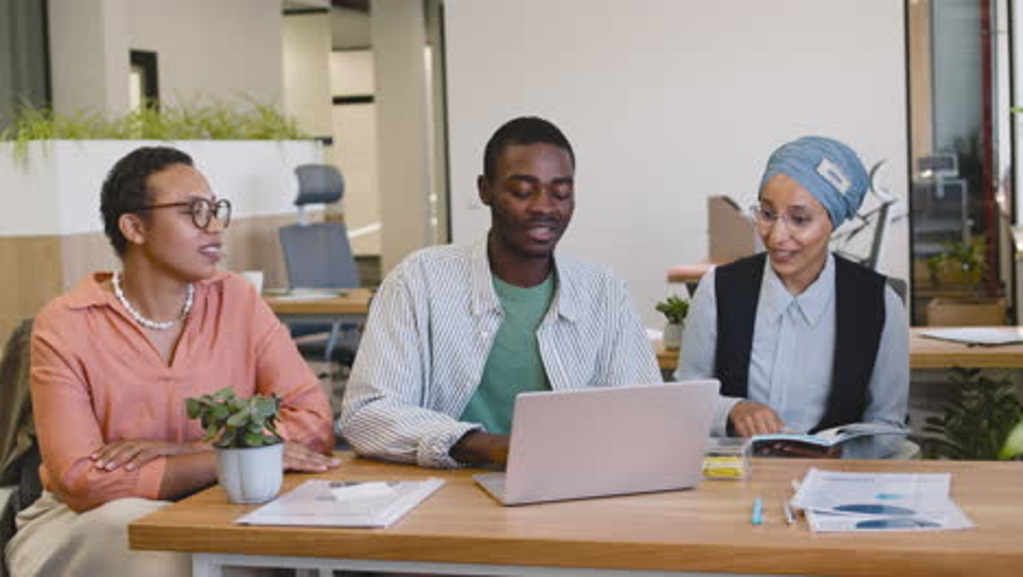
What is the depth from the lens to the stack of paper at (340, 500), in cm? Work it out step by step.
Edge pixels: (236, 522), (444, 482)
Physical size across the line of sight ≈ 32.8 cm
Apparent size = sqrt((444 - 236)^2 + (522 - 482)^2) = 212 px
Focal length ≈ 1410 px
Distance = focal length * physical size / apparent size = 1410 * 32.8 / 212 = 218.2 cm
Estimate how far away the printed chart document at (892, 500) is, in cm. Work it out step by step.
Edge pixels: (789, 504), (957, 504)
Physical size across the line of sight ≈ 25.0 cm
Apparent size = 957 - 789 = 168 px
Distance = focal length * physical size / apparent size = 1410 * 25.0 / 168 = 209.8 cm
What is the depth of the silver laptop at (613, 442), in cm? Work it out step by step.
Edge pixels: (474, 476), (703, 457)
Physical size across the line of sight ≈ 35.1 cm
Apparent size = sqrt((703 - 474)^2 + (476 - 457)^2) = 230 px
Distance = focal length * physical size / apparent size = 1410 * 35.1 / 230 = 215.2 cm
